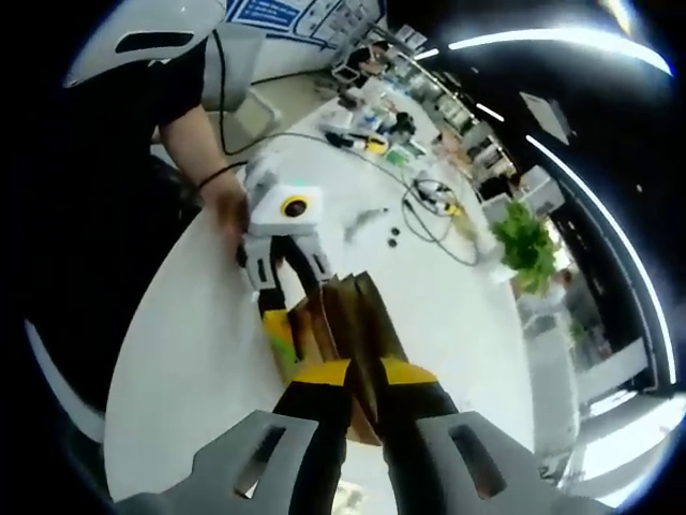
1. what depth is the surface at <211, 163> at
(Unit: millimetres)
258 mm
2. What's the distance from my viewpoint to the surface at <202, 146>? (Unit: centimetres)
25.5 cm
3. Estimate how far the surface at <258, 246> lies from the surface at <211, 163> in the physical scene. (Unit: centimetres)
17.4 cm
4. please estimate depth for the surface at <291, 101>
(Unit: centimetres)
245.4 cm
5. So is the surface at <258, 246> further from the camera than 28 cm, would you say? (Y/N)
N
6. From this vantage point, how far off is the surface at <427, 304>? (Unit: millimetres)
485 mm
